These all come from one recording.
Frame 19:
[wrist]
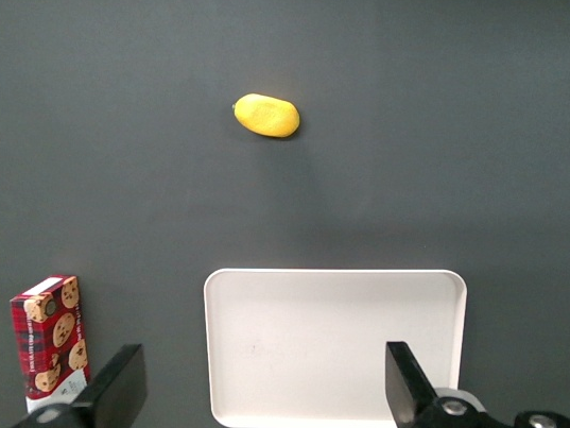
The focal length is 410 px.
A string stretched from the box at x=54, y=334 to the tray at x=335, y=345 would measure 16 in.
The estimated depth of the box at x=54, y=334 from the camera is 23 in.
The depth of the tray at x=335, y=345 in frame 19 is 24 in.
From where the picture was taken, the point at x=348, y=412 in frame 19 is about 25 in away.
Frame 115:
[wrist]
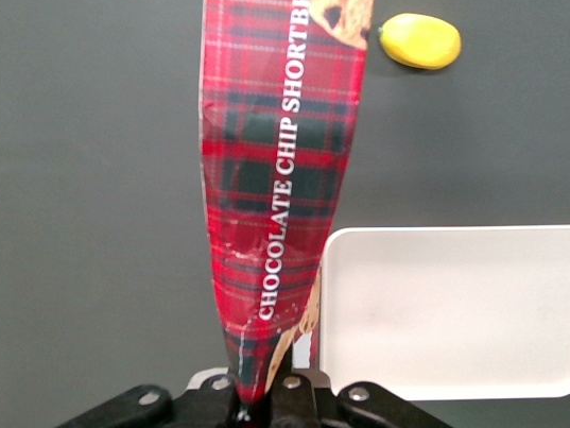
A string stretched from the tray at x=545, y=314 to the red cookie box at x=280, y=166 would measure 24 in.
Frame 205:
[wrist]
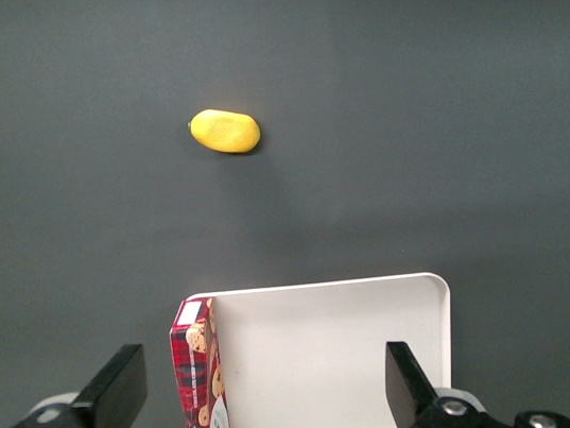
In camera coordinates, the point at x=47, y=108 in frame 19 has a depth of 22 in.
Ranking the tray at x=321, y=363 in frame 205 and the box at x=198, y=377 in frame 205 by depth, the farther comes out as the tray.
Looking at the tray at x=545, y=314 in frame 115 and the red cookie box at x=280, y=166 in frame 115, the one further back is the tray.
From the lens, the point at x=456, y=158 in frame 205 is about 21 in away.
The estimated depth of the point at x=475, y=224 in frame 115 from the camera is 20 in.
